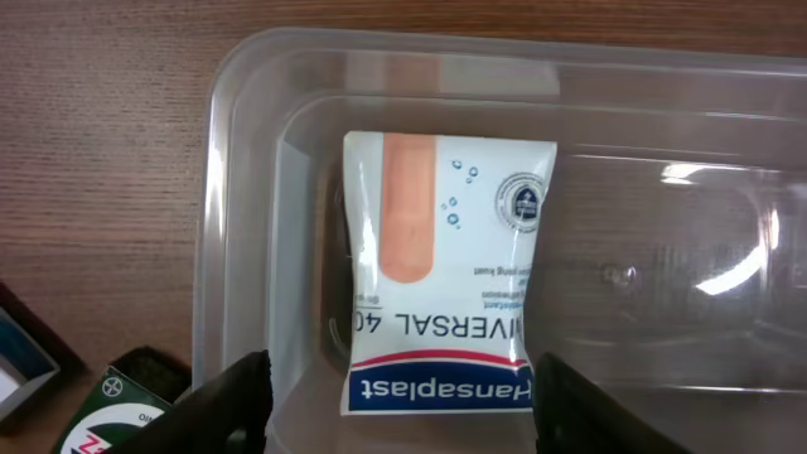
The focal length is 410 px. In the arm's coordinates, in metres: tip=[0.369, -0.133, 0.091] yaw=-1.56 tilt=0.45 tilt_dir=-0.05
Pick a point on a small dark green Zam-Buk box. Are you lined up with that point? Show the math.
Small dark green Zam-Buk box: at (144, 384)
Where the gripper would land: (398, 318)
Error right in the picture ≈ -0.108 m
Error up in the picture ≈ -0.035 m
Picture right, in the arm's axes = (cos(yaw), sin(yaw)) = (cos(-1.56), sin(-1.56)) = (0.011, -1.000)
Picture up, in the arm's axes = (-sin(yaw), cos(yaw)) = (1.000, 0.011)
Move = error right · picture right + error up · picture up = -0.108 · (0.011, -1.000) + (-0.035) · (1.000, 0.011) = (-0.036, 0.108) m
Goal = tip + move = (0.369, -0.133) + (-0.036, 0.108) = (0.333, -0.025) m
Distance to move = √((-0.036)² + 0.108²) = 0.114 m
Lined up (within 0.02 m)? 0.114 ≥ 0.02, so no
